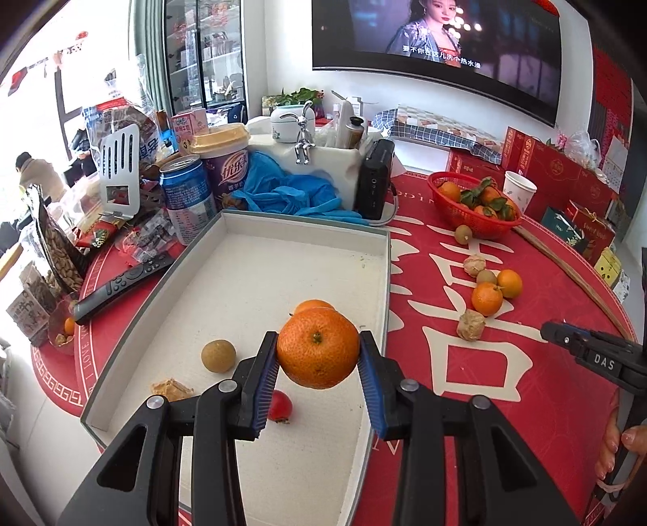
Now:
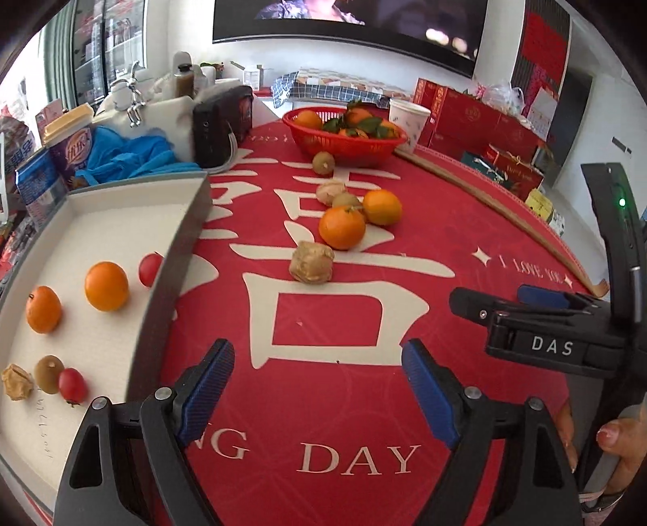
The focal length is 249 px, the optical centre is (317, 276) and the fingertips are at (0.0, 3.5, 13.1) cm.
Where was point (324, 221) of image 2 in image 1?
[477, 294]
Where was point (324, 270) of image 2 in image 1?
[480, 332]
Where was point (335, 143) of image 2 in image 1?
[473, 219]
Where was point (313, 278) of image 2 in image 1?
[473, 337]
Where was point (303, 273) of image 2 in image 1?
[468, 333]
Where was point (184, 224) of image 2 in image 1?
[388, 282]
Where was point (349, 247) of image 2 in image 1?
[489, 315]
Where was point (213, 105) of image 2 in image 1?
[382, 165]
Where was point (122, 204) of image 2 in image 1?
[294, 238]
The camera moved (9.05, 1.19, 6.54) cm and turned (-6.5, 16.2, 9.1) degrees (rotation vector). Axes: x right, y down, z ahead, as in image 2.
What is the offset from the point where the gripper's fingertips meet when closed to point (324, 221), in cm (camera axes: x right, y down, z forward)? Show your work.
In image 1: (477, 294)
Lens distortion: too large to triangulate
Estimated depth ≈ 18.3 cm
Right of the camera = (x - centre x) · depth / focal length = (324 - 317) · 18.3 / 249 = 0.5 cm
Down from the camera = (y - centre y) · depth / focal length = (221 - 276) · 18.3 / 249 = -4.0 cm
From the fingertips = (right, down, depth) - fingertips = (0.5, -4.0, 18.3) - (0.0, 3.5, 13.1) = (0.5, -7.5, 5.2) cm
Between the fingers? no
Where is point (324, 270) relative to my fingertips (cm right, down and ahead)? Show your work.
In image 1: (480, 332)
Lens distortion: too large to triangulate
Estimated depth ≈ 16.1 cm
Right of the camera = (x - centre x) · depth / focal length = (324 - 317) · 16.1 / 249 = 0.5 cm
Down from the camera = (y - centre y) · depth / focal length = (270 - 276) · 16.1 / 249 = -0.4 cm
From the fingertips = (right, down, depth) - fingertips = (0.5, -0.4, 16.1) - (0.0, 3.5, 13.1) = (0.5, -3.9, 3.0) cm
Between the fingers? no
